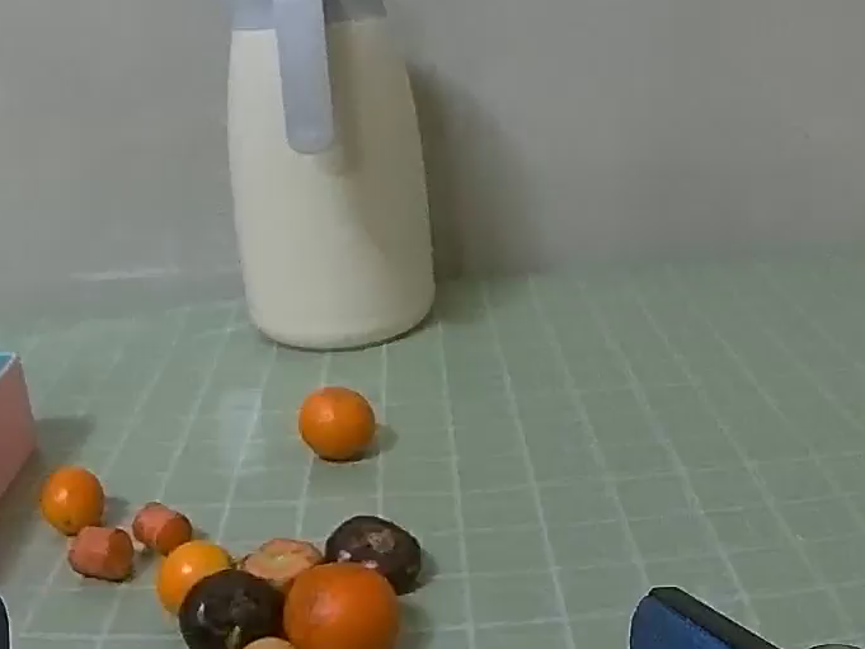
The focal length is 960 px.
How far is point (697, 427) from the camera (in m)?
0.48
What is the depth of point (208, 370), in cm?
62.0
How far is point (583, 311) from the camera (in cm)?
63.6
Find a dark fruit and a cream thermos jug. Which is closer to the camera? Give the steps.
Dark fruit: at (229, 608), depth ≈ 33.7 cm
Cream thermos jug: at (320, 109), depth ≈ 51.8 cm
Compare the depths: 33.7 < 51.8
Closer to the camera: dark fruit
